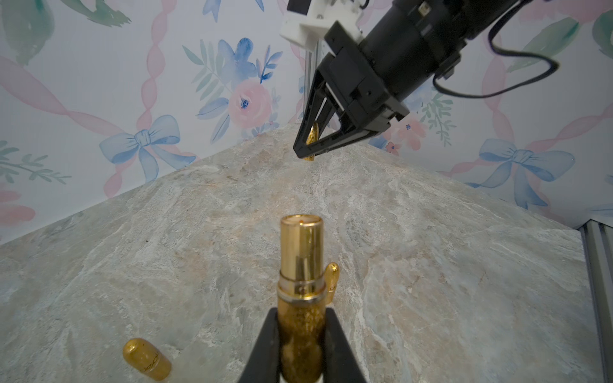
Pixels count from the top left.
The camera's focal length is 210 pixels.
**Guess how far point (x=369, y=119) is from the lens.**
161 millimeters.

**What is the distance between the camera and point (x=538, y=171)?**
442 millimeters.

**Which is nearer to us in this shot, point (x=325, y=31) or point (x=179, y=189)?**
Point (x=325, y=31).

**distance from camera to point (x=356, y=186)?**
472 millimeters.

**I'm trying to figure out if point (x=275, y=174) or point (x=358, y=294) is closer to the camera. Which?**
Point (x=358, y=294).

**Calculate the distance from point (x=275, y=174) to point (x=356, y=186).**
184 millimeters.

